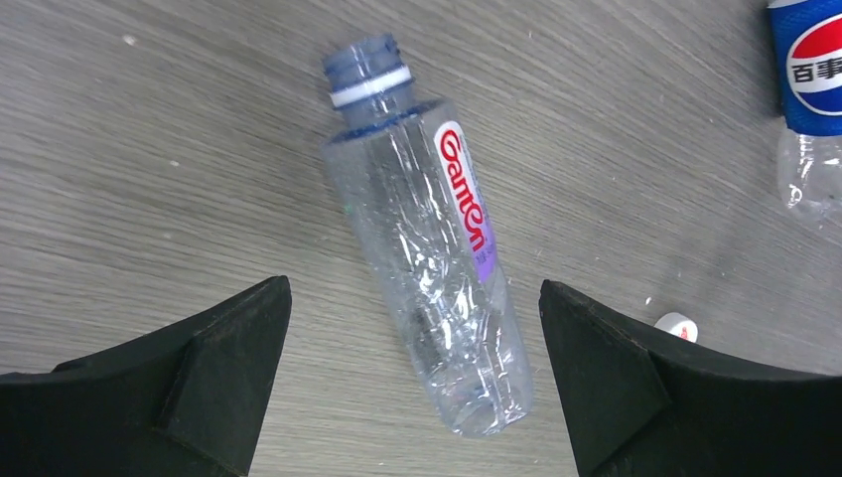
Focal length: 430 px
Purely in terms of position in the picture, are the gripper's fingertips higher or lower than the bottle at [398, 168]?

Lower.

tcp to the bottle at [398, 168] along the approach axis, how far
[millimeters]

33

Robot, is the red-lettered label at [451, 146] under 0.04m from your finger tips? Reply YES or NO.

NO.

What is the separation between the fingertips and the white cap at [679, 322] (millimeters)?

235

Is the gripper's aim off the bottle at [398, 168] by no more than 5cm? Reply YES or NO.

YES.

